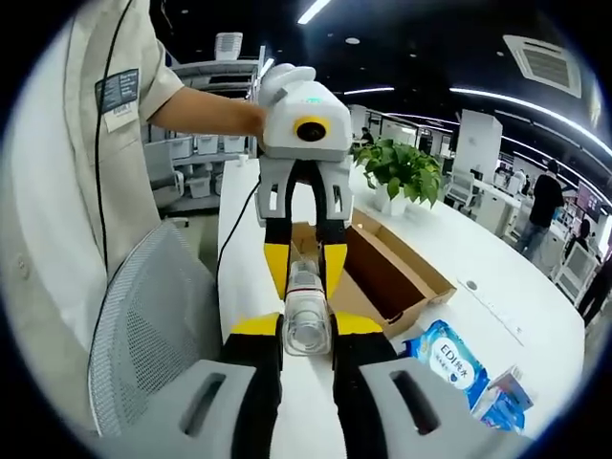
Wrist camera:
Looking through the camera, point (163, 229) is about 27.1 centimetres away.
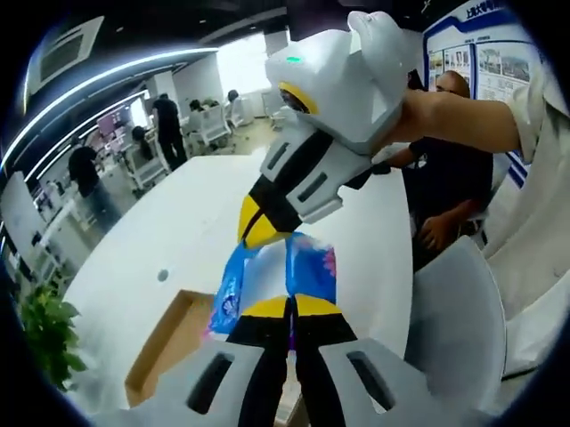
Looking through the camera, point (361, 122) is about 8.7 centimetres away.
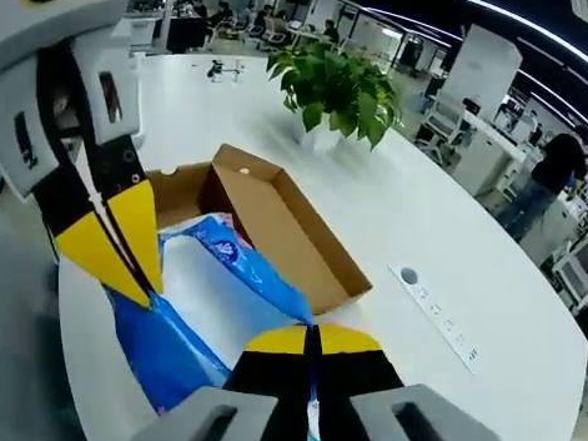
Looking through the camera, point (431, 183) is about 79.8 centimetres away.
